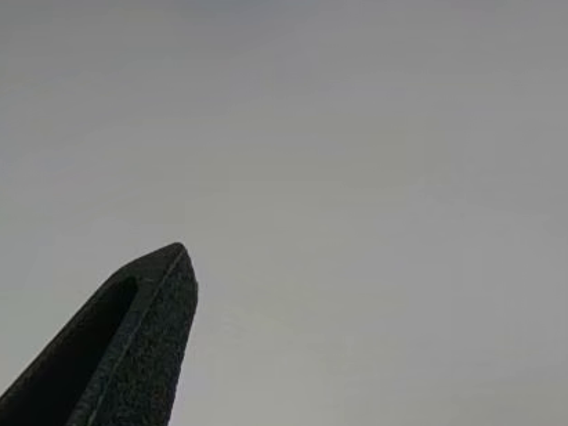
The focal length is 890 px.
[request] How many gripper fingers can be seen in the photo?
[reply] Just one gripper finger is visible.
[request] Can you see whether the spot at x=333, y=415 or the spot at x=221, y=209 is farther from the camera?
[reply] spot at x=221, y=209
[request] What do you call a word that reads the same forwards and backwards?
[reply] A palindrome
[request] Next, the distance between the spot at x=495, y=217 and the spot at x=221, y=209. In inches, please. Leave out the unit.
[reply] 4.1
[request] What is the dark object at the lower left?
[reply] A gripper finger
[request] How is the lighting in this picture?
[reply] Dim and fairly soft
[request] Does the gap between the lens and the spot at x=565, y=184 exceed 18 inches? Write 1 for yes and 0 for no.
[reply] 0
